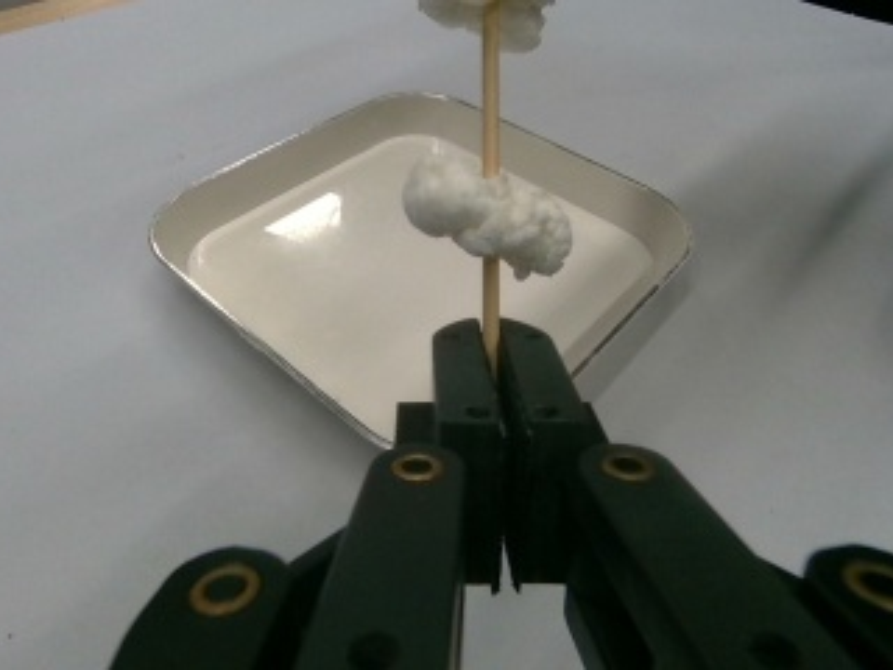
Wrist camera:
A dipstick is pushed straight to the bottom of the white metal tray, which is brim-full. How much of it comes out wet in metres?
About 0.015 metres
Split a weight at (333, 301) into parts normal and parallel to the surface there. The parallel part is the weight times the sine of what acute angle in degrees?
About 1°
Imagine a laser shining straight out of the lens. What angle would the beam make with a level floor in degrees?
About 48°
